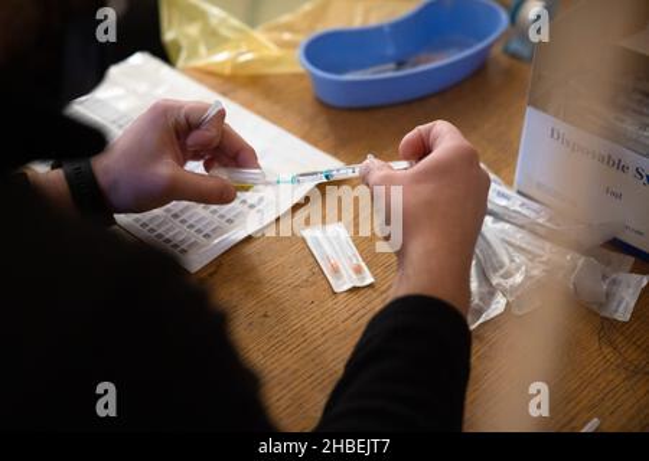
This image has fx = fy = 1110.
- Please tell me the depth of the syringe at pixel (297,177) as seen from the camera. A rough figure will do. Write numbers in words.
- Ninety-seven centimetres.
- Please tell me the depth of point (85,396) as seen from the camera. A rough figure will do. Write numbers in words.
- Seventy-one centimetres.
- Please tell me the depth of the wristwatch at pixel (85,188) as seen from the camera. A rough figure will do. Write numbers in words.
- Ninety-two centimetres.
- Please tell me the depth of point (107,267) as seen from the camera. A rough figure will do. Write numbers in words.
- Sixty-nine centimetres.
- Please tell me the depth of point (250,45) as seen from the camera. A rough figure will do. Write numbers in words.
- One hundred eighteen centimetres.
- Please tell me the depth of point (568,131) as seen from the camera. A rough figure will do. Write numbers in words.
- Ninety-one centimetres.
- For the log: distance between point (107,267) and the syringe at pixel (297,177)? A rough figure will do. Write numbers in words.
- Thirty-one centimetres.
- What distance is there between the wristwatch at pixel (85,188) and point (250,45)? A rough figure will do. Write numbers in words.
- Thirty-three centimetres.
